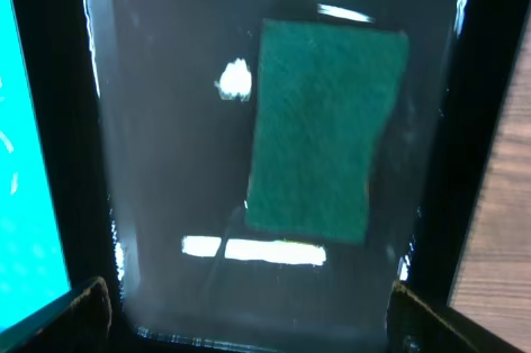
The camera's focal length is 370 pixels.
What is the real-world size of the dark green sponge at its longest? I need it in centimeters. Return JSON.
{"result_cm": 11.0}
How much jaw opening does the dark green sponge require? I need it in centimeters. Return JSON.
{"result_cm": 6.0}
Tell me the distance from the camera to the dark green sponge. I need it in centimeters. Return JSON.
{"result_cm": 16.9}
